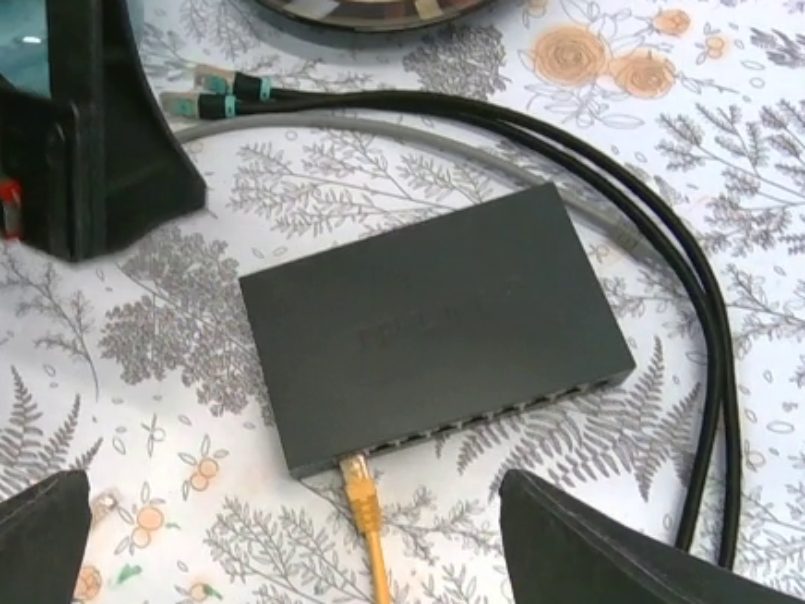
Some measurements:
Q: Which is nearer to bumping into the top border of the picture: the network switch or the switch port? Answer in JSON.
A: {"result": "the network switch"}
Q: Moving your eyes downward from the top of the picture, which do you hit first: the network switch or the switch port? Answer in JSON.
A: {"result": "the network switch"}
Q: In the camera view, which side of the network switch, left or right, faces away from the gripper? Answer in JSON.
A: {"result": "right"}
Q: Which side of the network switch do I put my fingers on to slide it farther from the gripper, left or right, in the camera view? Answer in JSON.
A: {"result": "left"}
